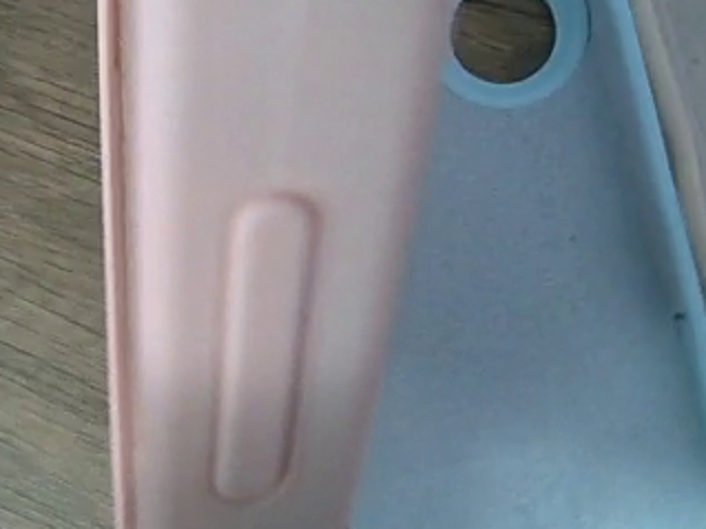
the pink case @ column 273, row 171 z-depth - 4.7 cm
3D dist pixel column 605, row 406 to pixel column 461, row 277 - 3.0 cm
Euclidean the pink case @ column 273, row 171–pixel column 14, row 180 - 11.1 cm
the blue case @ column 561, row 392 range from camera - 14.3 cm
